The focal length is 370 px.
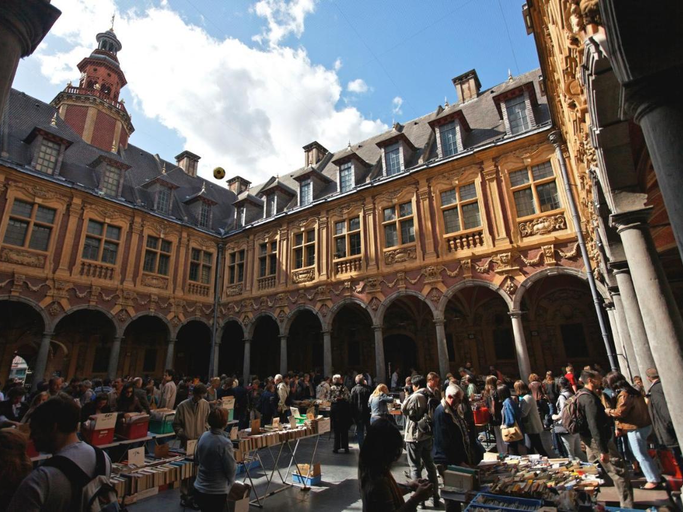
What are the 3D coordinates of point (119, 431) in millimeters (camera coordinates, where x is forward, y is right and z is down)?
(5576, -3342, 2643)

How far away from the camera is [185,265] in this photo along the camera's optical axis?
17.3 meters

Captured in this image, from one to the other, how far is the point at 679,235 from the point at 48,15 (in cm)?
401

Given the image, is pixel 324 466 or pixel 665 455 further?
pixel 324 466

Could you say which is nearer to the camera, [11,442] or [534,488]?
[11,442]

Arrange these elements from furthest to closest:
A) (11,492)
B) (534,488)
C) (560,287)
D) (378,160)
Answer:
(378,160)
(560,287)
(534,488)
(11,492)

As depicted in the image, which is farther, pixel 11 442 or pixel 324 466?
pixel 324 466

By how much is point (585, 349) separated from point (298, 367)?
12.5 meters

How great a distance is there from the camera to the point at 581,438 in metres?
4.77

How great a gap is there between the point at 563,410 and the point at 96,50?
33.0m

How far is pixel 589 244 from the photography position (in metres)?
9.61

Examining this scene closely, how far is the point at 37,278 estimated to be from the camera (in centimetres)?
1286

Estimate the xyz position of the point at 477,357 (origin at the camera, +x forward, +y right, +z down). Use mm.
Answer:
(14284, 5175, 3876)

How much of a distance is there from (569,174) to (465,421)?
28.7 feet

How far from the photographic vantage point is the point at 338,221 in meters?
15.3

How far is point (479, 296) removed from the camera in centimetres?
1425

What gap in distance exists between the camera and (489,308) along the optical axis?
1431 centimetres

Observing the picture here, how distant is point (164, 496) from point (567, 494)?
505 cm

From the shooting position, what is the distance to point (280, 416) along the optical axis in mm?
9590

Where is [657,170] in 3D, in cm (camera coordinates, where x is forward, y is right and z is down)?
(236, 198, -54)

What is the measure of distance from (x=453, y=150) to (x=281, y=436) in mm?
11190

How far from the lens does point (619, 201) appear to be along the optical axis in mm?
4440

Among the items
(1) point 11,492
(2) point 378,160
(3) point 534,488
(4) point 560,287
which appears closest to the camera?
(1) point 11,492
